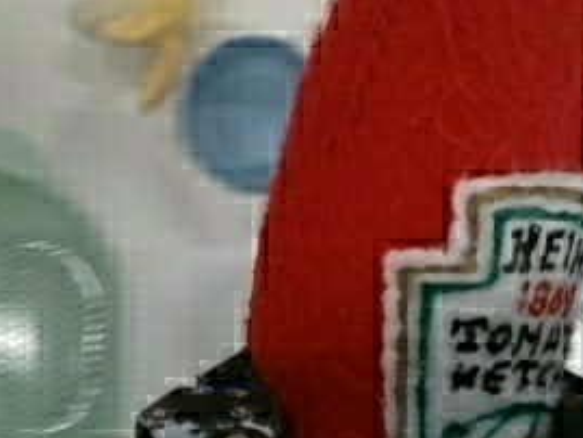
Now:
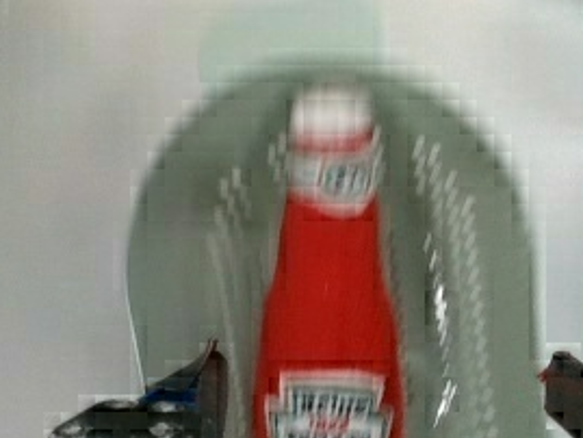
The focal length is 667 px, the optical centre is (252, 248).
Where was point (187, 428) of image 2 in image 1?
on the gripper
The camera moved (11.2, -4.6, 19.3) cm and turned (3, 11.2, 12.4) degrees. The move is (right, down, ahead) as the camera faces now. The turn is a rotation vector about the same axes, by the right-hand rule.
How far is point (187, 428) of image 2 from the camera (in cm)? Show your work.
Same point in image 1: it moves with the camera, so can't triangulate
Depth by eye ≈ 11.5 cm
